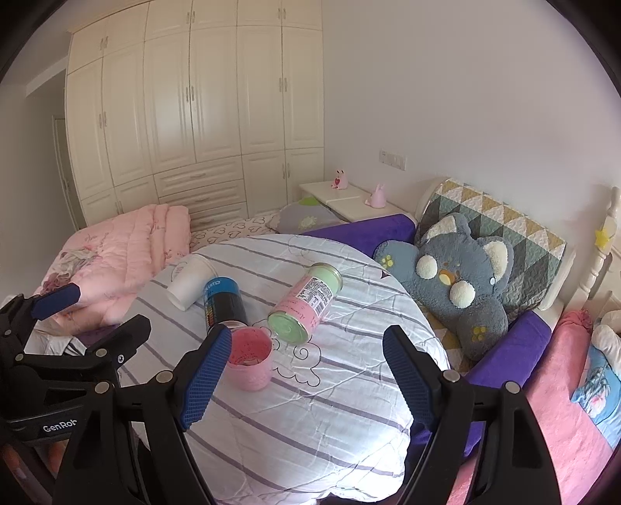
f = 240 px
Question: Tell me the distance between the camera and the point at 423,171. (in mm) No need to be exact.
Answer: 1180

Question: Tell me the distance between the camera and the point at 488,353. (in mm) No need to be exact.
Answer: 461

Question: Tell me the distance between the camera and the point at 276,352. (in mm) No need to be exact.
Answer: 334

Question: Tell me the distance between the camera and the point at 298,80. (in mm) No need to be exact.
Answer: 1663

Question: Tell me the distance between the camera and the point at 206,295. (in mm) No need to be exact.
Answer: 363

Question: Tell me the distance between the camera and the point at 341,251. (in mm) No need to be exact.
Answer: 557

